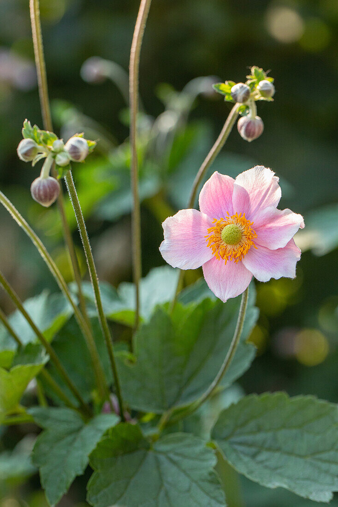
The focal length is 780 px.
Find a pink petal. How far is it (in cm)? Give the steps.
Location: (186, 239)
Opposite edges: (181, 268), (190, 209)
Apparent size = sqrt((190 - 181)^2 + (268 - 209)^2) = 60 px
Actual size ≈ 2.4 cm
Distance from the camera = focal length * actual size / apparent size = 780 * 2.4 / 60 = 31.2 cm
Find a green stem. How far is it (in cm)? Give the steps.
Location: (95, 284)
Opposite edges: (68, 172), (123, 420)
Apparent size = sqrt((123 - 68)^2 + (420 - 172)^2) = 254 px
Actual size ≈ 10.0 cm
Distance from the camera = focal length * actual size / apparent size = 780 * 10.0 / 254 = 30.7 cm
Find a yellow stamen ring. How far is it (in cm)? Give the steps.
Location: (231, 238)
Opposite edges: (212, 252), (252, 222)
Apparent size = sqrt((252 - 212)^2 + (252 - 222)^2) = 50 px
Actual size ≈ 2.0 cm
Distance from the camera = focal length * actual size / apparent size = 780 * 2.0 / 50 = 31.2 cm
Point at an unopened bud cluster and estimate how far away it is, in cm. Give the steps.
Location: (50, 155)
Opposite edges: (42, 204), (54, 134)
Apparent size = sqrt((54 - 42)^2 + (204 - 134)^2) = 71 px
Actual size ≈ 2.7 cm
Distance from the camera = focal length * actual size / apparent size = 780 * 2.7 / 71 = 29.7 cm
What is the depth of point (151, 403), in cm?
36.0
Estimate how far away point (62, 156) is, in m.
0.290
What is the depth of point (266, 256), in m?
0.311
